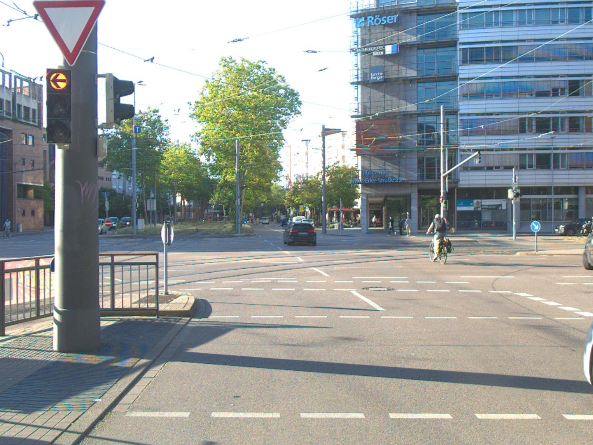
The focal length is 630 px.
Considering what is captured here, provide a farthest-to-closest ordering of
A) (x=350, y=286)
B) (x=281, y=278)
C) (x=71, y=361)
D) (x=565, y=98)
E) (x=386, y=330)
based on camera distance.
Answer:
(x=565, y=98) → (x=281, y=278) → (x=350, y=286) → (x=386, y=330) → (x=71, y=361)

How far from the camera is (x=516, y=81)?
5951 centimetres

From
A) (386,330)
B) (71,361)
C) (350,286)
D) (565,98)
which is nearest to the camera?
(71,361)

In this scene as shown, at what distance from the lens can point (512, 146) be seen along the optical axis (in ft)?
195

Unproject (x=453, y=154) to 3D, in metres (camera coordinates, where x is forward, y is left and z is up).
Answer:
(63.64, -16.01, 6.60)

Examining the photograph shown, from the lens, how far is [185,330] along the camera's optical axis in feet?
29.0

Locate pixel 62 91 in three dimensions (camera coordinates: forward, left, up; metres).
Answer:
(7.09, 2.64, 1.40)

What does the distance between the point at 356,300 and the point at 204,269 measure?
8.86 meters

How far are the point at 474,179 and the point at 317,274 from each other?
45.9 metres

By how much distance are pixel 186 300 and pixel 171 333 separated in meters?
2.34

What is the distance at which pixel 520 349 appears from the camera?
25.0 feet

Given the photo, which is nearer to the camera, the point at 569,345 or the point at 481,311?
the point at 569,345

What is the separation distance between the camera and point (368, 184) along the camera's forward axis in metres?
64.6

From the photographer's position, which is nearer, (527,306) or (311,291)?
(527,306)

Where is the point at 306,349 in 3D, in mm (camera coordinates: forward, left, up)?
(7540, -121, -1449)

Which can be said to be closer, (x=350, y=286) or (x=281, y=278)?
(x=350, y=286)

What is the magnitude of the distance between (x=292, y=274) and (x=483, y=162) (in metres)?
46.4

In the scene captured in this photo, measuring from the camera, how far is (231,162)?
6763 centimetres

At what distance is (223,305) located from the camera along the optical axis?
37.2 feet

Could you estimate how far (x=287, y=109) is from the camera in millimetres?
65968

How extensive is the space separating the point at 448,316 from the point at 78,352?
19.0 feet

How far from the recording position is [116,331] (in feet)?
28.2

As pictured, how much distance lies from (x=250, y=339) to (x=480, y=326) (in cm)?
349
